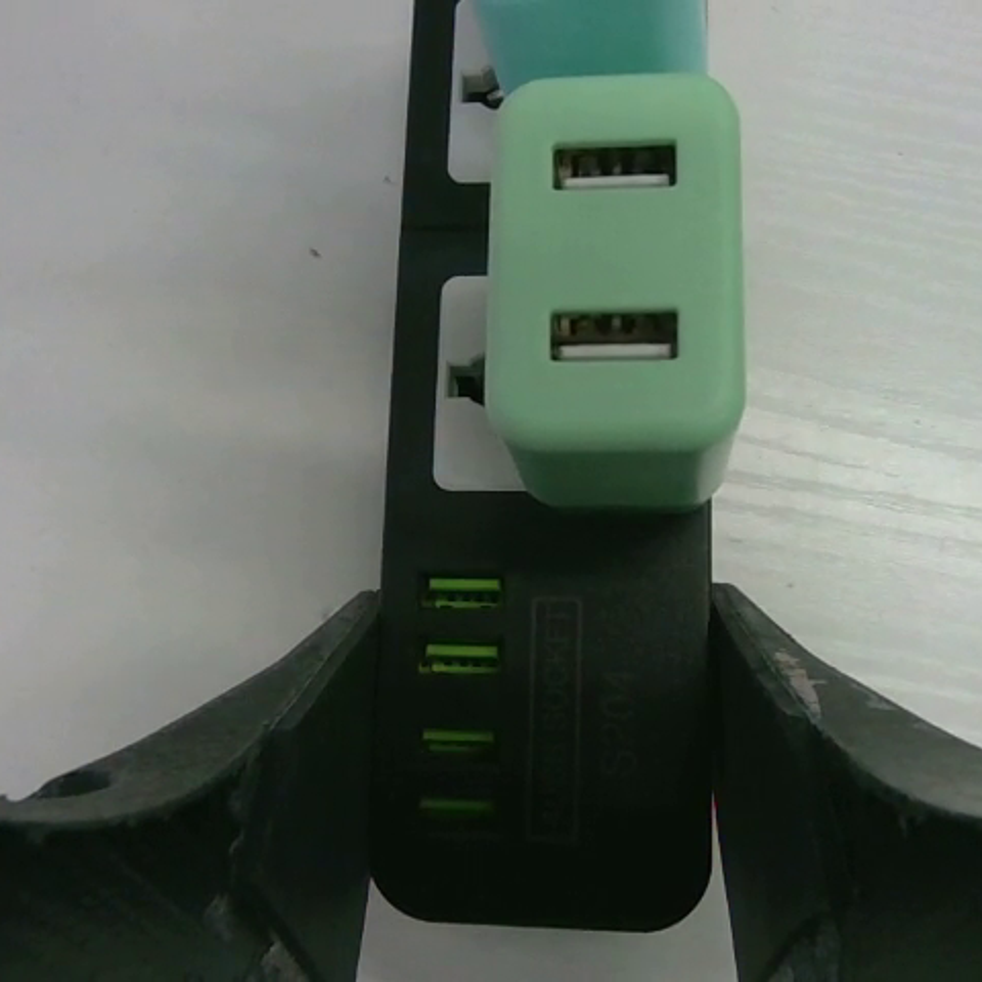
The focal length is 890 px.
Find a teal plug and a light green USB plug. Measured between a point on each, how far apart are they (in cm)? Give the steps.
Teal plug: at (537, 50), depth ≈ 10.6 cm
Light green USB plug: at (614, 307), depth ≈ 8.6 cm
Gap across the image ≈ 3.6 cm
Depth gap = 10.6 − 8.6 = 2.0 cm
Straight-line distance = √(gap across the image² + depth gap²) = √(3.6² + 2.0²) = 4.1 cm
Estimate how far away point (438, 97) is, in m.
0.139
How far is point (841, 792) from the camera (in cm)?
7.5
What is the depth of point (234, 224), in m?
0.173
